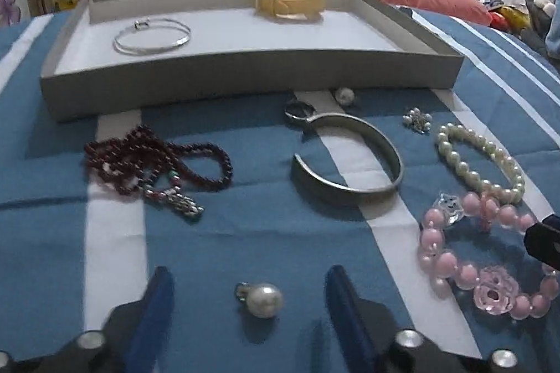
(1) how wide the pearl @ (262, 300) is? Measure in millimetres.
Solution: 16 mm
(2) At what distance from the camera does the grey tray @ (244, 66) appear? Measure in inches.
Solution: 7.9 in
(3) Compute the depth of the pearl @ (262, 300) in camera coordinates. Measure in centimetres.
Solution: 11.9 cm
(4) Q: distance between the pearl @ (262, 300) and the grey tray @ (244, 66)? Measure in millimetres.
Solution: 142 mm
